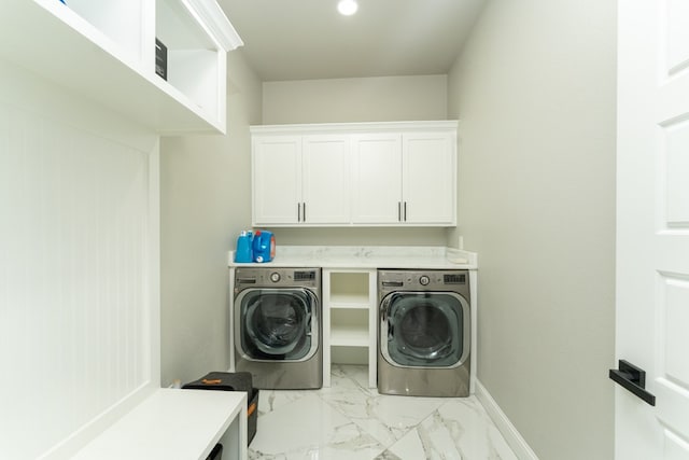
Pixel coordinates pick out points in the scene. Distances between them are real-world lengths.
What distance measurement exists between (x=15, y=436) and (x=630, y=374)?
1761 mm

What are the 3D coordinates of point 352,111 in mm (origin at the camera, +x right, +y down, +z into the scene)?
(84, -1227, 2953)

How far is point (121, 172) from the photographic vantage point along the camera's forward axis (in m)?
1.18

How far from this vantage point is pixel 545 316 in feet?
4.37

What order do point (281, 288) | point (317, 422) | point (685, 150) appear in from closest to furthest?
point (685, 150)
point (317, 422)
point (281, 288)

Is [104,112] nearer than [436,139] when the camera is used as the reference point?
Yes

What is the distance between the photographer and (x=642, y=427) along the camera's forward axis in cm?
82

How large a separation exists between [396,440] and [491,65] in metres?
2.43

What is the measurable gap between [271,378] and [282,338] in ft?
1.04

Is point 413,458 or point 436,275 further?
point 436,275

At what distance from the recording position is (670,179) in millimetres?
741

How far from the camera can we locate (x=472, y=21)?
2.08 metres

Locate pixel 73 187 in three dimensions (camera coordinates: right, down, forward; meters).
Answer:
(-0.93, -0.14, 0.98)

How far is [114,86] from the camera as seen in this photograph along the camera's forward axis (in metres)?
0.88

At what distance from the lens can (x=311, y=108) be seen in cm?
299

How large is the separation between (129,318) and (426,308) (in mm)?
1858

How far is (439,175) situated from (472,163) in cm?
38

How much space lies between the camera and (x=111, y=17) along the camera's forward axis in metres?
0.82

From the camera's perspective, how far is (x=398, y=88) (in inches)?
115

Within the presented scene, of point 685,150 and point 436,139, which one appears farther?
point 436,139

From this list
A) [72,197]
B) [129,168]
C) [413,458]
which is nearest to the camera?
[72,197]

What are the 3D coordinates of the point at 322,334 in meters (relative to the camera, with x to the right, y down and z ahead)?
(-0.18, 0.83, 2.27)

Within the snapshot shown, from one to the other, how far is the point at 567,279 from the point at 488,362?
111 centimetres
